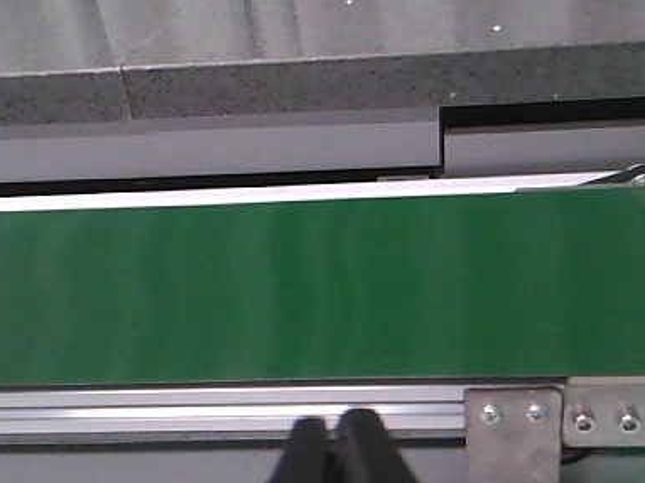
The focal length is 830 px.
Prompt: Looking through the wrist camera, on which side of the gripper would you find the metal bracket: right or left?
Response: right

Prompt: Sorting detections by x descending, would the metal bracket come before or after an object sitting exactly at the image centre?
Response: before

